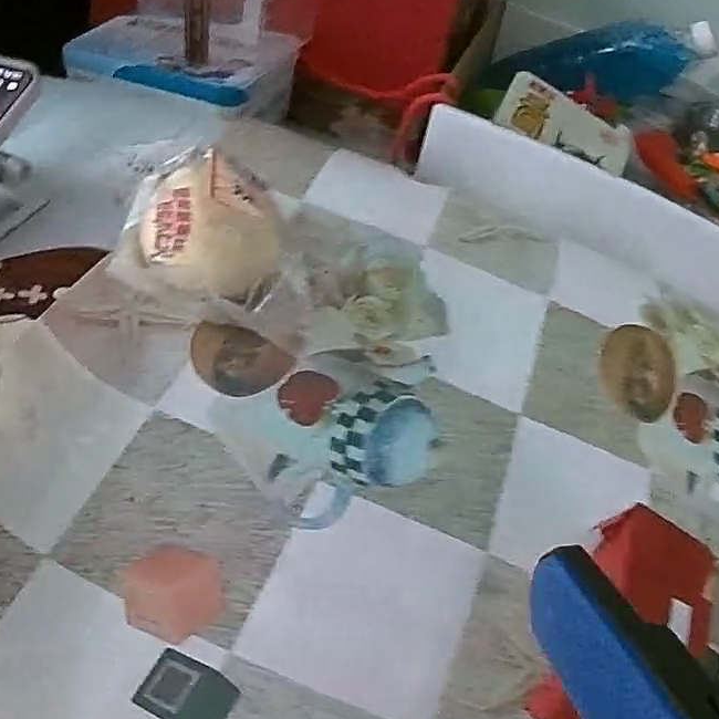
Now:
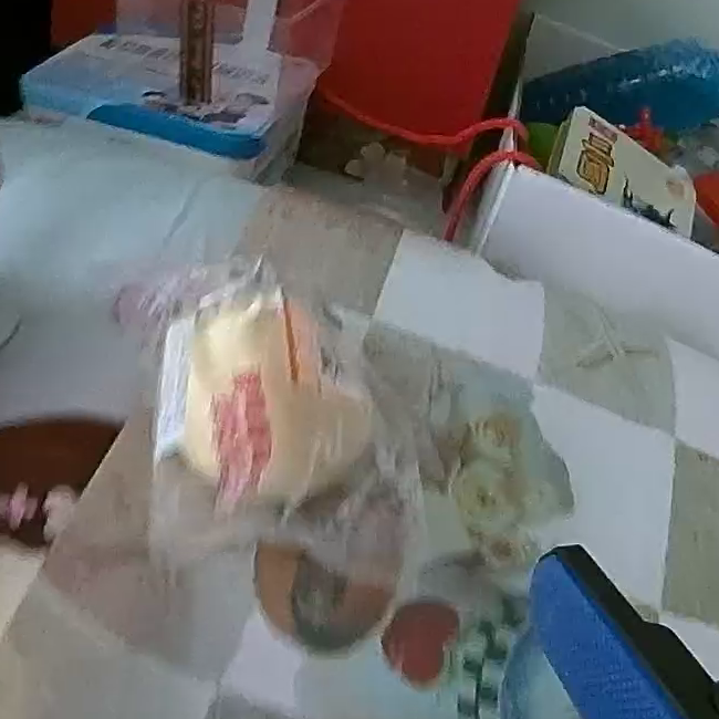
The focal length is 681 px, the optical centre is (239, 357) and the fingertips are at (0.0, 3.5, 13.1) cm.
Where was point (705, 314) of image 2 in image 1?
[616, 229]
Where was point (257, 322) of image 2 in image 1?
[194, 166]
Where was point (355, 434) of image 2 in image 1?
[261, 243]
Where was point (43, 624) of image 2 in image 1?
[40, 349]
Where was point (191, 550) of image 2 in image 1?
[149, 323]
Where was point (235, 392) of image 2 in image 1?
[171, 199]
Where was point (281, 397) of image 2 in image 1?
[203, 206]
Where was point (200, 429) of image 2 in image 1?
[149, 217]
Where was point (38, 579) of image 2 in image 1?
[40, 324]
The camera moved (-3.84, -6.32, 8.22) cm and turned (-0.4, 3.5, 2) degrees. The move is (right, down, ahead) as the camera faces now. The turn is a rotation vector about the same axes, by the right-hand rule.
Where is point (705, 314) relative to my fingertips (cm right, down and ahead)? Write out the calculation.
Match in image 1: (616, 229)
Lens distortion: too large to triangulate
Depth ≈ 26.3 cm
Right of the camera ≈ 21.7 cm
Down from the camera ≈ -2.0 cm
Offset = (right, down, depth) − fingertips = (21.7, -2.0, 26.3) − (0.0, 3.5, 13.1) = (21.7, -5.5, 13.2) cm
Between the fingers? no
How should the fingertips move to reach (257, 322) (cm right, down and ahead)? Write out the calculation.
Match in image 1: (194, 166)
Lens distortion: small
Without the rotation = (194, 166) rotated by (0.4, -3.5, -2) degrees = (145, 162)
Shift in y = 162 − 322 = -160 px
Pixels from centre = 162 − 357 = -195 px
Depth = (focal length × move down − pixels from centre × move ahead) ÷ shift = (681 × (-6.32) − (-195) × 8.22) ÷ (-160) = (-4303.92 − (-1602.9)) ÷ (-160) = -2701.02 ÷ (-160) = 16.9 cm
Right of the camera = (x − centre x) × depth ÷ focal length = (257 − 239) × 16.9 ÷ 681 = 0.4 cm
Down from the camera = (y − centre y) × depth ÷ focal length = (322 − 357) × 16.9 ÷ 681 = -0.9 cm
Offset = (right, down, depth) − fingertips = (0.4, -0.9, 16.9) − (0.0, 3.5, 13.1) = (0.4, -4.4, 3.8) cm
Between the fingers? no
